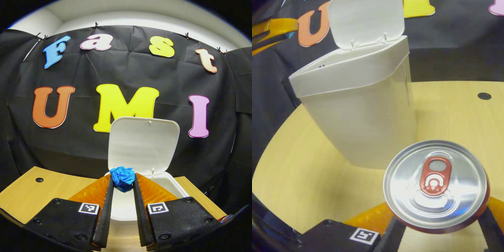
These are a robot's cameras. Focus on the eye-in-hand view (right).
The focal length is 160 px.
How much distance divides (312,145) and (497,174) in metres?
0.582

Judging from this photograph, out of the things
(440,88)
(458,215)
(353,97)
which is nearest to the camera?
(458,215)

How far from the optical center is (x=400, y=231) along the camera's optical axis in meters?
0.095

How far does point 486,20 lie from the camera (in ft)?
1.147

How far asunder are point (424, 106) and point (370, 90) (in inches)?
13.80

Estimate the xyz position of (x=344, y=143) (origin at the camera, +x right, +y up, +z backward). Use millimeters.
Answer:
(-76, -41, -339)

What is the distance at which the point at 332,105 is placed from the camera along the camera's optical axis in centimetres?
25.8

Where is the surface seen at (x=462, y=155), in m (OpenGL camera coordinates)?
(0.053, -0.022, -0.089)

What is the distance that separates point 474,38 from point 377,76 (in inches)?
20.09

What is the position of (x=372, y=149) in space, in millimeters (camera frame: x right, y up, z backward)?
(-14, -54, -328)

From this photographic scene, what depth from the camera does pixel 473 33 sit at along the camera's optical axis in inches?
16.38

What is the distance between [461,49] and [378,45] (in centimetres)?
38.3

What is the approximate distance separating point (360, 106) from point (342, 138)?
11.3cm

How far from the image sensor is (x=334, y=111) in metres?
0.267

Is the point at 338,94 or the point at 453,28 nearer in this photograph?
the point at 338,94

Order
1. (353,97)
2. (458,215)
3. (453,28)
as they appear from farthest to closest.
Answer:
(453,28) > (353,97) > (458,215)

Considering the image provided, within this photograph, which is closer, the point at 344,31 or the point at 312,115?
the point at 312,115

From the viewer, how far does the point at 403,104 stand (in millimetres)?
307

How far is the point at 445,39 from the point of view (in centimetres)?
48.7

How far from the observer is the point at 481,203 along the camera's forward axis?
0.068 meters

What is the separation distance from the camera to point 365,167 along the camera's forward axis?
15.62 inches

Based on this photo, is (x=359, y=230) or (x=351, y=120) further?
(x=351, y=120)

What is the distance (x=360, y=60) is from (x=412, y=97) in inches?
9.58
